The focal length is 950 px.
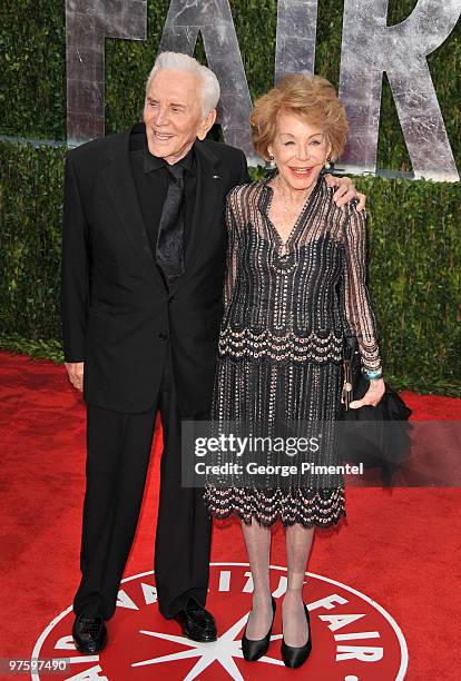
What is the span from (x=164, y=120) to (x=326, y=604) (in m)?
2.14

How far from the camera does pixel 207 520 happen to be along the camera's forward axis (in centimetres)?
378

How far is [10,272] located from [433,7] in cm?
370

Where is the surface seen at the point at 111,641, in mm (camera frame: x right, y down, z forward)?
(-468, 1190, 3748)

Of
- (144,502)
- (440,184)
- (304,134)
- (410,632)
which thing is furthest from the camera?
(440,184)

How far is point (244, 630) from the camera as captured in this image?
3.78 metres

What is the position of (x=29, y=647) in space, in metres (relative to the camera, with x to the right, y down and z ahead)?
(-0.78, 1.19, 3.69)

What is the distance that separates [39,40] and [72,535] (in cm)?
431

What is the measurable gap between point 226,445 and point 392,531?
1.62 metres

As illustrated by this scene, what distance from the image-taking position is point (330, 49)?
6820mm

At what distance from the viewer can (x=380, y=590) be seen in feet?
13.9

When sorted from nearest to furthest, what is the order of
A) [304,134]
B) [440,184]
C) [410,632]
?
[304,134] < [410,632] < [440,184]

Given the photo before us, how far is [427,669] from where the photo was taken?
11.9ft

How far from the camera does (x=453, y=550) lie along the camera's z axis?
182 inches

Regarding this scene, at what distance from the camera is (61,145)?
7.36 metres

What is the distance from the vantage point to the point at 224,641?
3736 mm

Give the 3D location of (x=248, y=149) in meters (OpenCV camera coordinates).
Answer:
(0.13, -1.40, 6.93)

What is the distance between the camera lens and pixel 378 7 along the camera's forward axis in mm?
6430

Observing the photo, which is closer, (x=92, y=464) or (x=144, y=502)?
(x=92, y=464)

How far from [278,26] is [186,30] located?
2.30ft

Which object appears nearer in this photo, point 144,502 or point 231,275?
point 231,275

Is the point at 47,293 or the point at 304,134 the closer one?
the point at 304,134

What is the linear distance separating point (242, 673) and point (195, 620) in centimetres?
32
